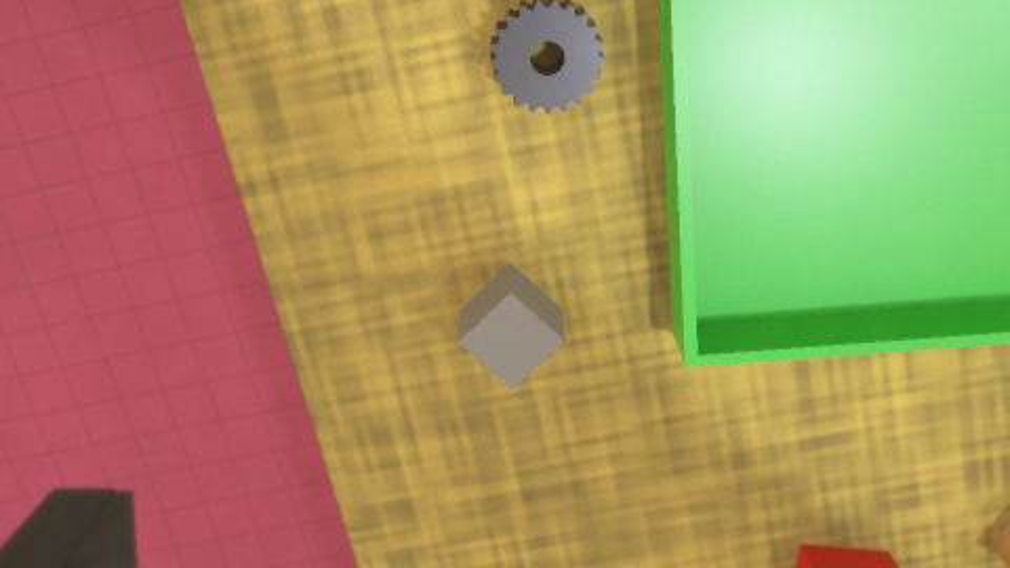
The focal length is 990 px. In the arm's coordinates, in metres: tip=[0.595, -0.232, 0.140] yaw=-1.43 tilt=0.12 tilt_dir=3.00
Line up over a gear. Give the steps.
Gear: pixel (556, 74)
Where the gripper would land: (541, 96)
Offset right in the picture ≈ 0.005 m
Offset up in the picture ≈ 0.007 m
Picture right, in the arm's axes = (cos(yaw), sin(yaw)) = (cos(-1.43), sin(-1.43)) = (0.140, -0.990)
Picture up, in the arm's axes = (-sin(yaw), cos(yaw)) = (0.990, 0.140)
Move = offset right × picture right + offset up × picture up = 0.005 × (0.140, -0.990) + 0.007 × (0.990, 0.140) = (0.008, -0.004) m
Goal = tip + move = (0.595, -0.232) + (0.008, -0.004) = (0.603, -0.236) m
Length of the move = √(0.008² + (-0.004)²) = 0.009 m
Lined up before the move (within 0.02 m)? 0.009 < 0.02, so yes
